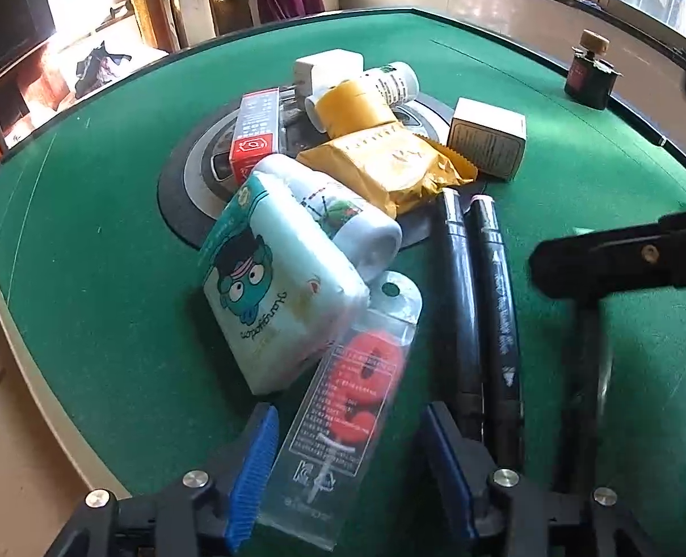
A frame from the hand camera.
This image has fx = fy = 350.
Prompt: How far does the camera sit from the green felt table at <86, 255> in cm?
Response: 18.5

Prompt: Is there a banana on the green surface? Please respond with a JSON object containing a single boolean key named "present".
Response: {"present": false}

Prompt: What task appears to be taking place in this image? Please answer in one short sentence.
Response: A gripper appears to be reaching towards a pile of assorted items, possibly to pick one up or sort them.

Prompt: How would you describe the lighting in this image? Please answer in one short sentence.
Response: The scene is lit by daylight, with overly bright areas in the background near the upper left.

